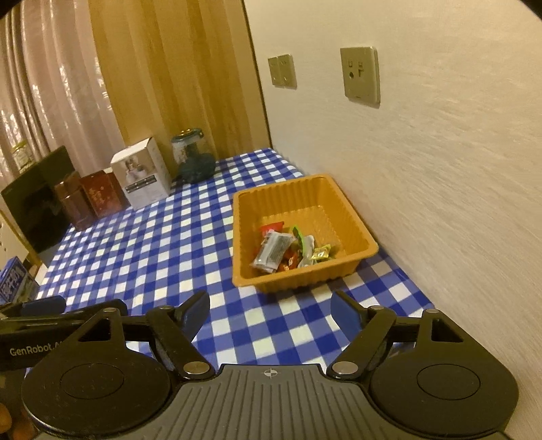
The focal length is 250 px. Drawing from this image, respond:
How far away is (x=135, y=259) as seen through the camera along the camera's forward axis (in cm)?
54.7

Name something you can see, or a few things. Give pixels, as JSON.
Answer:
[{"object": "dark panel", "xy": [37, 200]}]

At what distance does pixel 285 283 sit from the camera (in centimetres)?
37.3

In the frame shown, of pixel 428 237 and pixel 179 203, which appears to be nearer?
pixel 428 237

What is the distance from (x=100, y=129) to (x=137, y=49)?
3.438 feet

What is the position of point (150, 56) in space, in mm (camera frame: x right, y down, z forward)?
(-381, -570, 599)

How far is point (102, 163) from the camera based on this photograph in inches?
57.12

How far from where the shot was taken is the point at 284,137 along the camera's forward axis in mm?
756

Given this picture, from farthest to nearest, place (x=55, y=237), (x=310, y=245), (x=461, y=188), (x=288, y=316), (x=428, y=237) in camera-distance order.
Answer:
(x=55, y=237) > (x=310, y=245) > (x=288, y=316) > (x=428, y=237) > (x=461, y=188)

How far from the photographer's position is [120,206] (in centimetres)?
75.4

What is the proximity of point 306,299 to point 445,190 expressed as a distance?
0.254m

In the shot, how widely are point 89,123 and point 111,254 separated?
1311 mm

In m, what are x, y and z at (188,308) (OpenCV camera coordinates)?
(-0.034, 0.032, 0.101)

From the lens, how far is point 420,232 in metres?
0.315

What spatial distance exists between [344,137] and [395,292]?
286 millimetres

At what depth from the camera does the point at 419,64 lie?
200mm

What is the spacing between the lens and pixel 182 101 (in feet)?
2.376

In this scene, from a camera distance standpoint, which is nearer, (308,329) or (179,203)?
(308,329)
